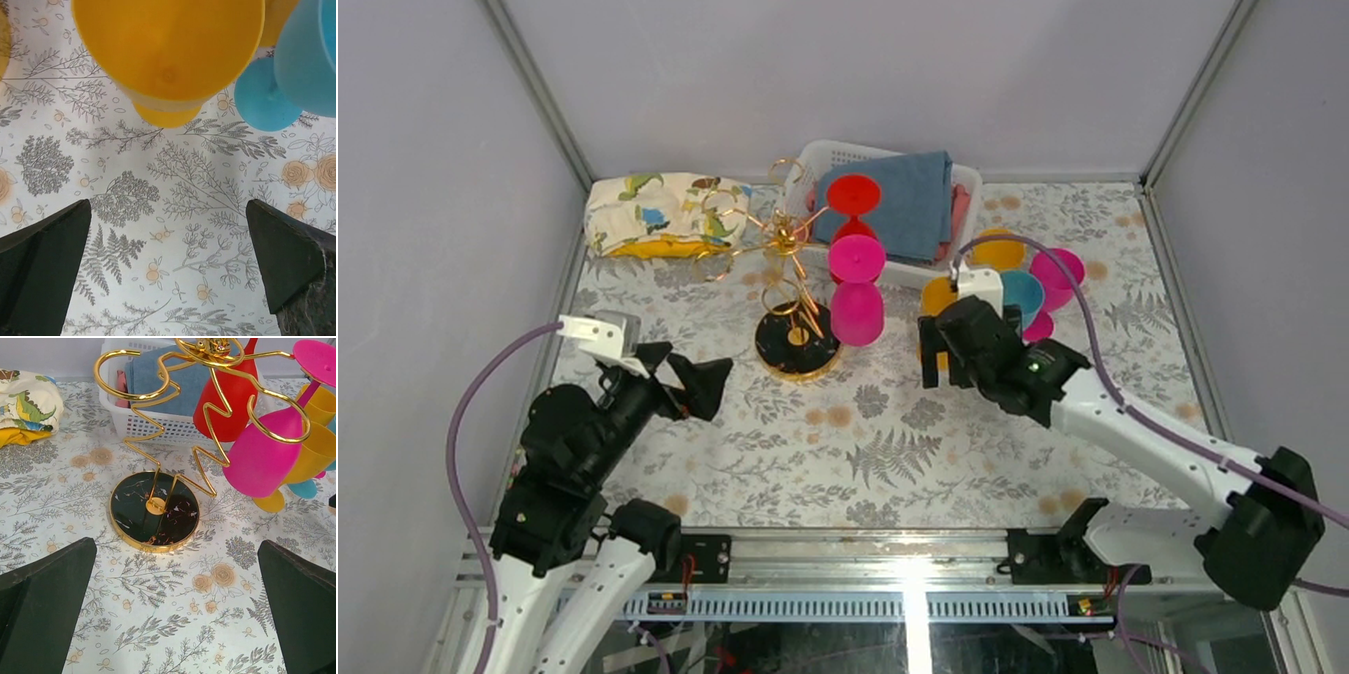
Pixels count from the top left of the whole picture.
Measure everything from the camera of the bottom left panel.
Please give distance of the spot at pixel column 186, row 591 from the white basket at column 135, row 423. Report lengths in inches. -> 11.8
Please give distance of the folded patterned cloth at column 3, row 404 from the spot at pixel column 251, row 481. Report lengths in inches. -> 17.3
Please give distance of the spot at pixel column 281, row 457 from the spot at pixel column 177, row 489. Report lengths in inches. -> 8.6
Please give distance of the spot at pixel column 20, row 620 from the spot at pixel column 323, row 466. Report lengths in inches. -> 18.0
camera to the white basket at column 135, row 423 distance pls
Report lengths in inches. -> 19.3
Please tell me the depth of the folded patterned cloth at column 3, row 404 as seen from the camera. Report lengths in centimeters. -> 48.1
